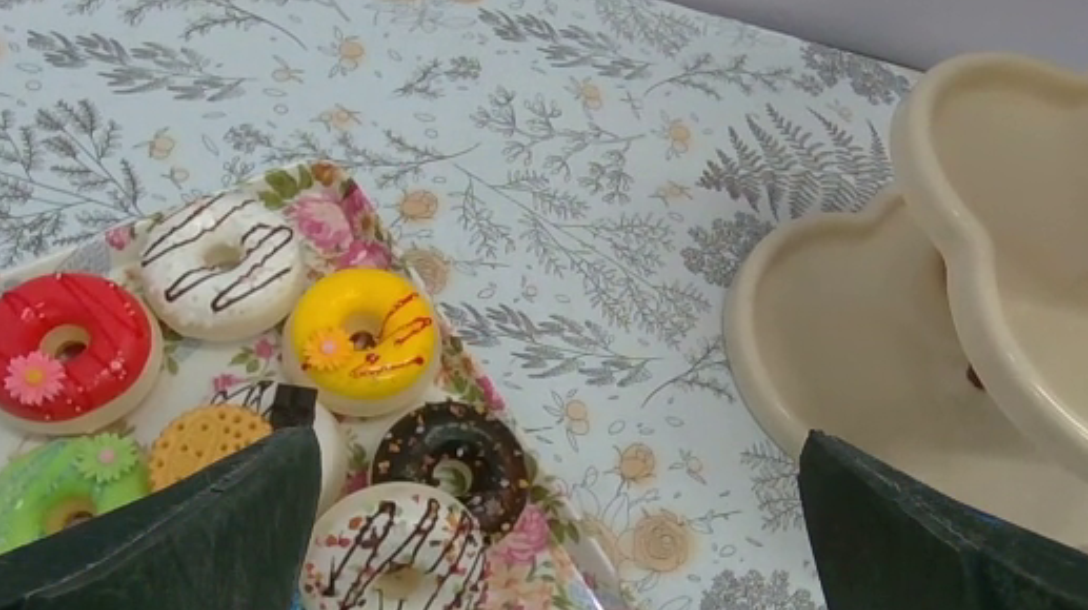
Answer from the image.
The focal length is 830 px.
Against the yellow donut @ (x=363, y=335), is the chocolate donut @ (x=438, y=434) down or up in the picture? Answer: down
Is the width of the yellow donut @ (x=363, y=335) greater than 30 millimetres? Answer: Yes.
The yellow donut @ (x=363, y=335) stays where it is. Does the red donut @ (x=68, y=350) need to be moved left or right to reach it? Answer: right
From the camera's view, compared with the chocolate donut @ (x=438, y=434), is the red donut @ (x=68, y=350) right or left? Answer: left
